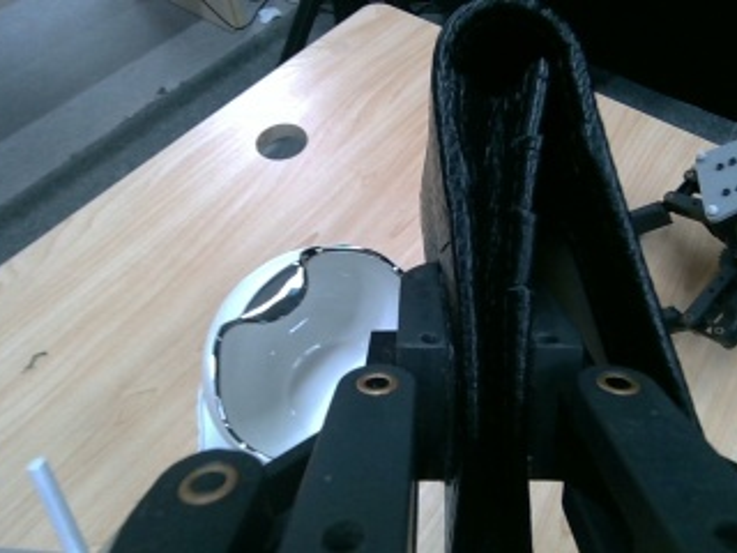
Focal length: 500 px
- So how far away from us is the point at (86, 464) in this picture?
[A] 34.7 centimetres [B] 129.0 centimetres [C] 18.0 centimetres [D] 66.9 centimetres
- A
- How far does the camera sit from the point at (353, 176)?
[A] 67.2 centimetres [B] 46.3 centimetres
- B
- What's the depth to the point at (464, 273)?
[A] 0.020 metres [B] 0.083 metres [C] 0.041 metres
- B
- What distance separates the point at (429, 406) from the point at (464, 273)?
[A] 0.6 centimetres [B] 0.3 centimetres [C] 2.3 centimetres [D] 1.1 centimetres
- C
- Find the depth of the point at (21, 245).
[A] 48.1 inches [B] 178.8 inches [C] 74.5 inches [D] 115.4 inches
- A
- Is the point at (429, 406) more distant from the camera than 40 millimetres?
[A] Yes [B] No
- A
